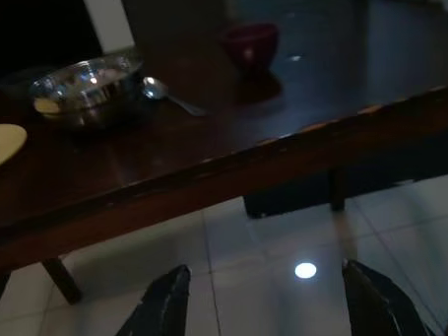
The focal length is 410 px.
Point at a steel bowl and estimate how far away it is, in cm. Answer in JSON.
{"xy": [92, 94], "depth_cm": 51.8}
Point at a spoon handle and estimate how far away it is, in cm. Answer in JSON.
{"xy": [190, 108], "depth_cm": 56.5}
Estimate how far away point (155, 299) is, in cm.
9.3
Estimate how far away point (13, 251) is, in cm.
45.6
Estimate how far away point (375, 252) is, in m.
1.200
